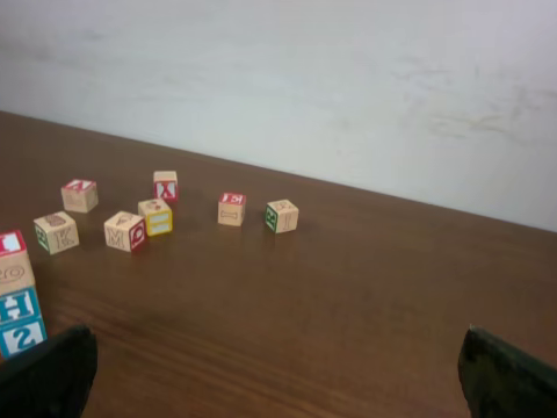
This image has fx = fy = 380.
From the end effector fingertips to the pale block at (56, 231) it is 365mm.
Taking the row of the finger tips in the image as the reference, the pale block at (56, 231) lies above it.
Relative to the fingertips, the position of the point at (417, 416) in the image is lower.
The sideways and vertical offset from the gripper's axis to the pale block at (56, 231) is 227mm to the left and 110mm down.
